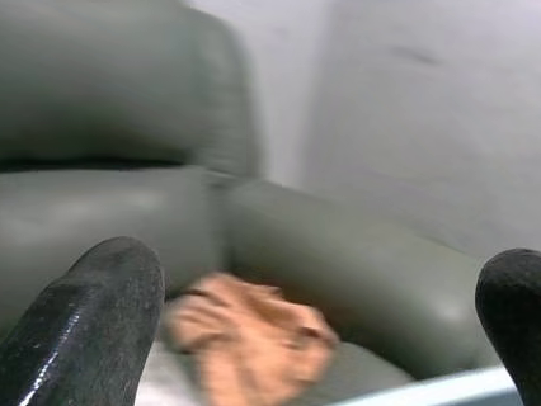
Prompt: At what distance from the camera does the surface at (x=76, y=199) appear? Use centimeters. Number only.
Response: 82.5

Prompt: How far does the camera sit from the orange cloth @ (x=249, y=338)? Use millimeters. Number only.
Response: 771

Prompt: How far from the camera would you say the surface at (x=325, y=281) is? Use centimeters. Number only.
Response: 84.3

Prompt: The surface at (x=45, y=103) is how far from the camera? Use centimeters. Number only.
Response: 79.7

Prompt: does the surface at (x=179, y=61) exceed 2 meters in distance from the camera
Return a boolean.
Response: false

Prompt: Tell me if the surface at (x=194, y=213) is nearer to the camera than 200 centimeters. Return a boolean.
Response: true

